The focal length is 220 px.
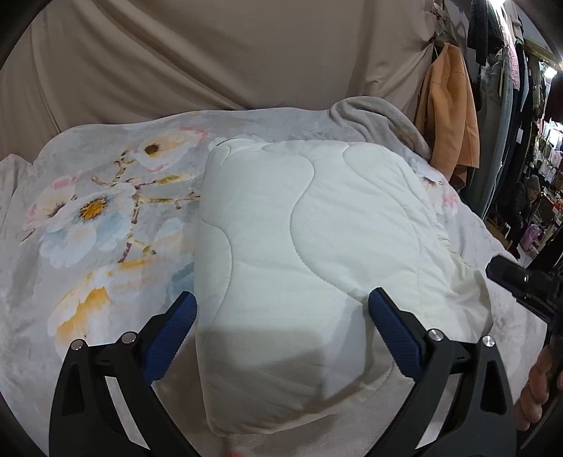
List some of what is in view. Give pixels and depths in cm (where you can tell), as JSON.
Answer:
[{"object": "folded white quilt", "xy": [316, 246], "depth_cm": 12.8}, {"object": "orange garment", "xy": [446, 124], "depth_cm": 47.9}, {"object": "floral blanket", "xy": [88, 210]}, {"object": "tan curtain", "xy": [211, 56], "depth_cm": 42.3}]

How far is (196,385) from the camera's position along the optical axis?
145 millimetres

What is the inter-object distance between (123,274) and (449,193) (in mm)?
709

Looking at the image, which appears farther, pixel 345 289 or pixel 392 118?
pixel 392 118

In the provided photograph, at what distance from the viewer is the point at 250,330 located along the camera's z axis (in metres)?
0.102

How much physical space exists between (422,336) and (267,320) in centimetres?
7.5

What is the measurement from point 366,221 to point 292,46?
2.026ft

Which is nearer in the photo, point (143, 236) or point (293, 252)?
point (293, 252)

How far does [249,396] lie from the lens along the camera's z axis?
0.088 metres

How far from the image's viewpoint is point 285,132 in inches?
19.97

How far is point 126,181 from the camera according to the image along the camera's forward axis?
342 mm

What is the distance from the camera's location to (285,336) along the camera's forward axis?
0.328 ft

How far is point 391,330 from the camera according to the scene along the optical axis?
84mm

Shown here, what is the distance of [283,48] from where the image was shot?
1.506ft

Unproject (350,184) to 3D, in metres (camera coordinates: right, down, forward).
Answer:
(0.053, -0.036, 0.157)

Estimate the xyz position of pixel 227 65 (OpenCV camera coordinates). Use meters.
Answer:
(-0.149, -0.461, 0.460)

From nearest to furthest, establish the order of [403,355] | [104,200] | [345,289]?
1. [403,355]
2. [345,289]
3. [104,200]

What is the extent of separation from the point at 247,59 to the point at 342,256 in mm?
615
